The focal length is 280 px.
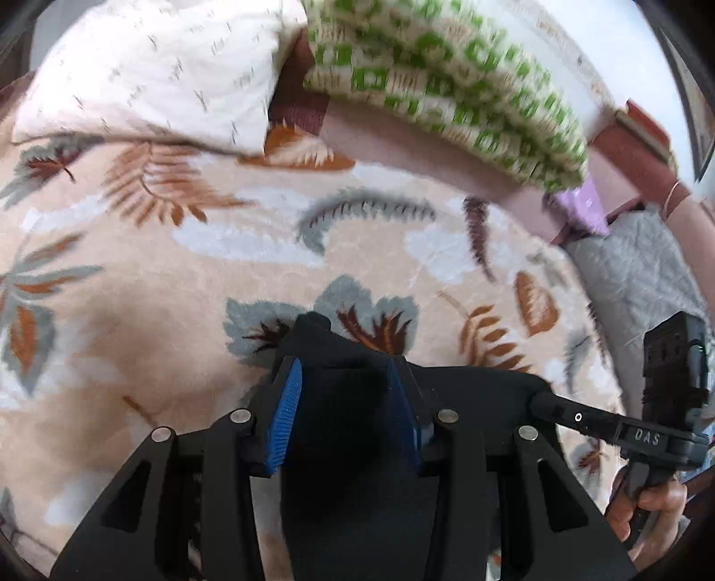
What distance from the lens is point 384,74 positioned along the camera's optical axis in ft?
0.824

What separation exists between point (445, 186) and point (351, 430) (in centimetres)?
42.7

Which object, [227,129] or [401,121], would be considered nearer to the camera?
[227,129]

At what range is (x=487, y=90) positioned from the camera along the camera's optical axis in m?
0.234

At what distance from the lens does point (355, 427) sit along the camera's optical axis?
0.119 m

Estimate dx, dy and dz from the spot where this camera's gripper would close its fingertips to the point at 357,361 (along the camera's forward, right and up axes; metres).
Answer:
(0.004, 0.007, 0.001)

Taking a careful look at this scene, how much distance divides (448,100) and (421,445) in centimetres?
37.5

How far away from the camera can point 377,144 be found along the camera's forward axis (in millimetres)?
370

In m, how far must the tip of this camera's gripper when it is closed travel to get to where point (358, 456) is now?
0.046

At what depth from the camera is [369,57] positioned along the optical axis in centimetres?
23.6

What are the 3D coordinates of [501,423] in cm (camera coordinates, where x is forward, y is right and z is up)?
(13.7, 9.8, -8.1)

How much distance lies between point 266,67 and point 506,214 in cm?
48.2

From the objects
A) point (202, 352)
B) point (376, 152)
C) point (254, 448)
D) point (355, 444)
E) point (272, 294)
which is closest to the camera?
point (254, 448)

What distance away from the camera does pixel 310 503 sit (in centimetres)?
9.9

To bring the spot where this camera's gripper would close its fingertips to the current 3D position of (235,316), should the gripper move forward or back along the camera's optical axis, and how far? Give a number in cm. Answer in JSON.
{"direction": "forward", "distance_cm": 3.3}

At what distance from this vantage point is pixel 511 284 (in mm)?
334

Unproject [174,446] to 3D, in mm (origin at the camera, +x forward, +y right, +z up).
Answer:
(60, -50, -45)

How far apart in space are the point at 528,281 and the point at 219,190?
0.440 m

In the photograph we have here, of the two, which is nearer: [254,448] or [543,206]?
[254,448]

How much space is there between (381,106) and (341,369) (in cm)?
33.6

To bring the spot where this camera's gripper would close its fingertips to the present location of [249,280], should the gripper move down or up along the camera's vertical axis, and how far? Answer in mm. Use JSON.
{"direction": "up", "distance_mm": 43}

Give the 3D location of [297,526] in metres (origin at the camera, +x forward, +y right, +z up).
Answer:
(0.093, -0.021, -0.109)

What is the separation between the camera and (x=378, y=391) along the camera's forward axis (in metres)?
0.127

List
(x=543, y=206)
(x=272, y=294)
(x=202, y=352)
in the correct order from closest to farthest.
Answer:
(x=202, y=352) → (x=272, y=294) → (x=543, y=206)

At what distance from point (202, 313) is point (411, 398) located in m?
0.132

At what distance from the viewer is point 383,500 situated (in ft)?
0.344
